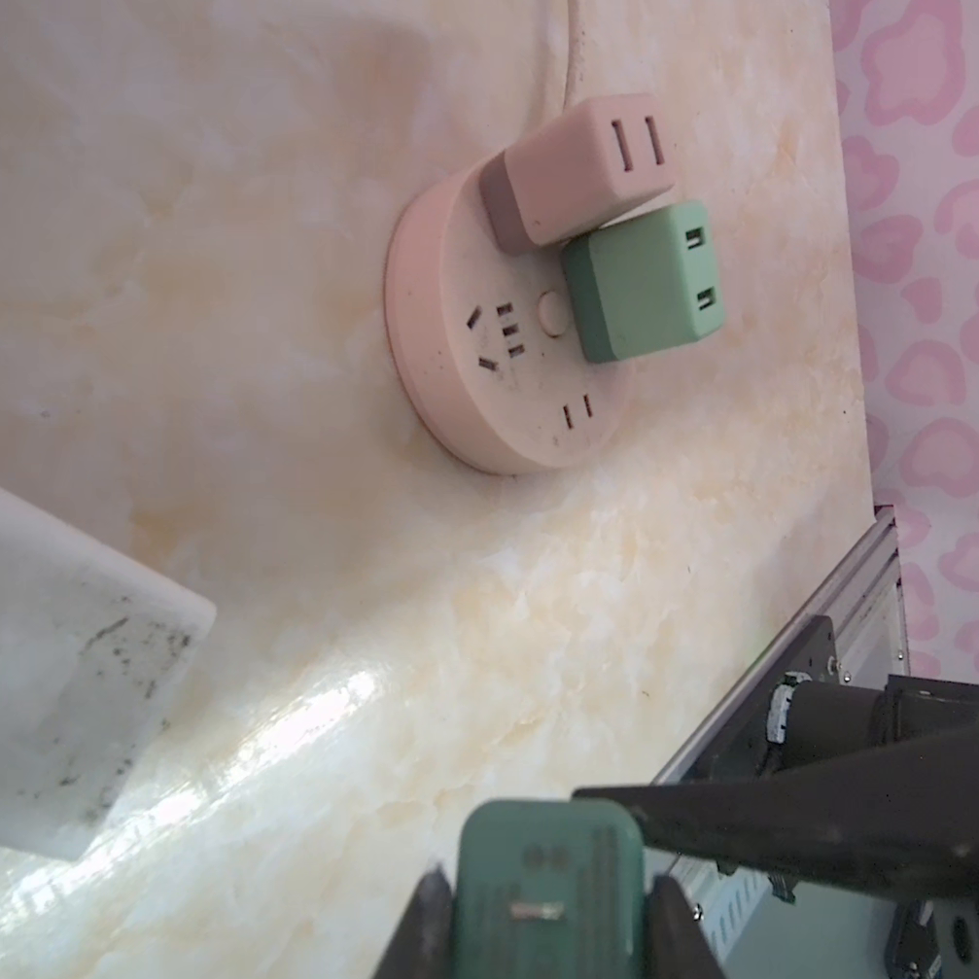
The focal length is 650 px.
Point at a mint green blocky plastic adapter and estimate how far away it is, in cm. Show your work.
Position in the image: (642, 264)
Opposite edges: (572, 303), (716, 264)
Size in the image = sqrt((716 - 572)^2 + (303 - 264)^2) = 149 px
Real size ≈ 4.9 cm
Depth = focal length * real size / size in the image = 650 * 4.9 / 149 = 21.4 cm
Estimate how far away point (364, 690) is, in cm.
20.6
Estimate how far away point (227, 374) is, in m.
0.174
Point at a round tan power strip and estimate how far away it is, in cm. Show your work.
Position in the image: (506, 390)
Opposite edges: (405, 386), (566, 287)
Size in the image = sqrt((566 - 405)^2 + (386 - 287)^2) = 189 px
Real size ≈ 6.5 cm
Depth = focal length * real size / size in the image = 650 * 6.5 / 189 = 22.4 cm
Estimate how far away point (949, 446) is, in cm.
58.8
